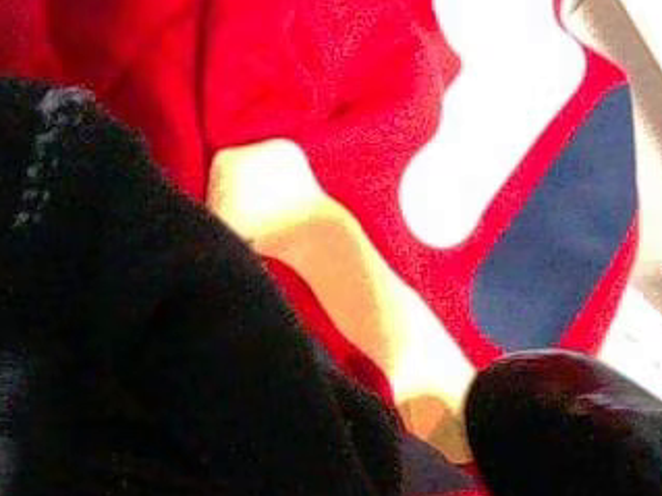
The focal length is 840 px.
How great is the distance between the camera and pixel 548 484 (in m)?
0.087

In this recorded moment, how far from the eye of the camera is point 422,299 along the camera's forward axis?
0.190 m

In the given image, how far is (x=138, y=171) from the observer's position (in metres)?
0.088

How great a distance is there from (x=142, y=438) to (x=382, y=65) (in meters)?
0.125

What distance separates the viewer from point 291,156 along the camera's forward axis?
0.179m

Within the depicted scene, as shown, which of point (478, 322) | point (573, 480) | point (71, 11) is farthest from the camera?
point (478, 322)

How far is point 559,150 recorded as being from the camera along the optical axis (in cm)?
23.0

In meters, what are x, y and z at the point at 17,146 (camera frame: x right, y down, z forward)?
(-0.031, -0.010, 0.082)

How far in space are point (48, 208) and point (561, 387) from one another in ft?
0.180

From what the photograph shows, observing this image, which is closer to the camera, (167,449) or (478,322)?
(167,449)

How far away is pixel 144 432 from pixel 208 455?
0.010m

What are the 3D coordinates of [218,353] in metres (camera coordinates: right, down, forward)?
(-0.011, 0.011, 0.083)

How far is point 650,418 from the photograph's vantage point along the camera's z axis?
7.7 centimetres

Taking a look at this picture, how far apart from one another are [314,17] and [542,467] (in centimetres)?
11.9

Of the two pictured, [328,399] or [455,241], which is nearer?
[328,399]

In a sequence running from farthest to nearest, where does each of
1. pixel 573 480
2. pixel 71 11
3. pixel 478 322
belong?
pixel 478 322 > pixel 71 11 > pixel 573 480

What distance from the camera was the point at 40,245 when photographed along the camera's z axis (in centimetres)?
8.1

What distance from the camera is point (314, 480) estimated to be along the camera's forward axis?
8.4 centimetres

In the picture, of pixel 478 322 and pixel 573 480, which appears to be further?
pixel 478 322

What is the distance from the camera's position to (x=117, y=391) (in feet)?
0.286

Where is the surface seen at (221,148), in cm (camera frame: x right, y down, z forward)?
(-2.2, -1.9, 16.6)

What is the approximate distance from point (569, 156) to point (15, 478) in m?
0.192

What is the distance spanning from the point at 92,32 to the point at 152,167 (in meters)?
0.074
